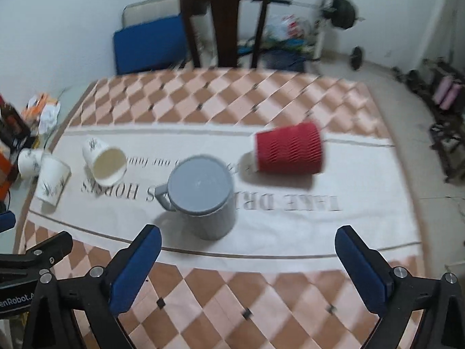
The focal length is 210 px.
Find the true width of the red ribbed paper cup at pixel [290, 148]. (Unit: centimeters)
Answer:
10
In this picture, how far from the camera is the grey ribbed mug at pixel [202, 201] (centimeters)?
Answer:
21
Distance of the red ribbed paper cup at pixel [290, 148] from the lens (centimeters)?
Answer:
30
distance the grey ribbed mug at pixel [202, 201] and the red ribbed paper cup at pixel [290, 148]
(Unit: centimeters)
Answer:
15
